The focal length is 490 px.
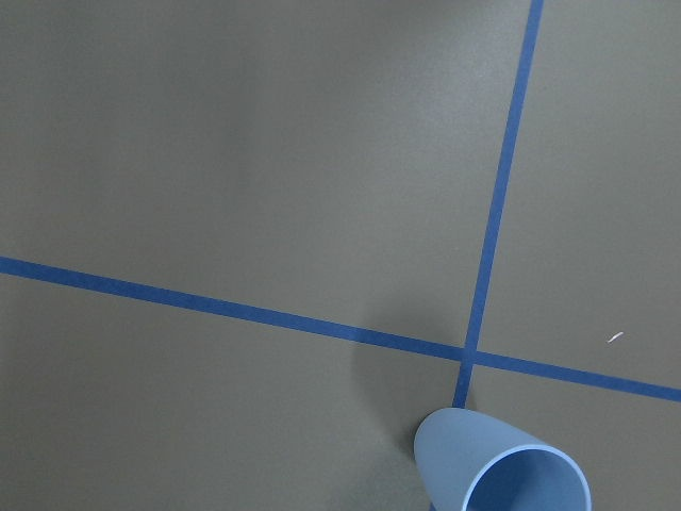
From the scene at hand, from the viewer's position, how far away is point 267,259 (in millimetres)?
339

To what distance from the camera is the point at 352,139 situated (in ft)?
1.14

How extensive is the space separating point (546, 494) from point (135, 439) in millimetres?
261

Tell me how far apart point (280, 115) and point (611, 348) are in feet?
1.01

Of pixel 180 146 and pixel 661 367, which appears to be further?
pixel 661 367

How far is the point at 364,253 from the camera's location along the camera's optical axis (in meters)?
0.35

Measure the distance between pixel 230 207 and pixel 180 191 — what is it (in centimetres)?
3.4

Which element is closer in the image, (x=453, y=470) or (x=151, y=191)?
(x=453, y=470)

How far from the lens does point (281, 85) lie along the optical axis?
0.34 m

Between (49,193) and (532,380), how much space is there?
362 millimetres

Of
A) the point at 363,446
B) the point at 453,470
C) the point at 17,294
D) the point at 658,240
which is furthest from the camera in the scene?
the point at 658,240

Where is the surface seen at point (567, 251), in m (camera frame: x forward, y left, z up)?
(0.380, -0.174, 0.005)

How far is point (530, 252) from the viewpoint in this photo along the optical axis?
0.38m

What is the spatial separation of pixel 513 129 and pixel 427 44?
0.09 meters

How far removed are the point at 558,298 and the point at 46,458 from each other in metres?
0.37

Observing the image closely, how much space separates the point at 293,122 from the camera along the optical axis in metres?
0.34

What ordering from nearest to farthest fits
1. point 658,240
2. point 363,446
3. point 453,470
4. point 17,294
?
point 453,470 → point 17,294 → point 363,446 → point 658,240

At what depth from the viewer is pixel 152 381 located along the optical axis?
1.069ft

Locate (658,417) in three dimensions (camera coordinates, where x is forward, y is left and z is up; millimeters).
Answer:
(398, -256, -129)

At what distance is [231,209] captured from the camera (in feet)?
1.09

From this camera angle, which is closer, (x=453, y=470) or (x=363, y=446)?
(x=453, y=470)

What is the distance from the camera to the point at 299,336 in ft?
1.13

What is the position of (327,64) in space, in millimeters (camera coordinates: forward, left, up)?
(345, 10, 135)
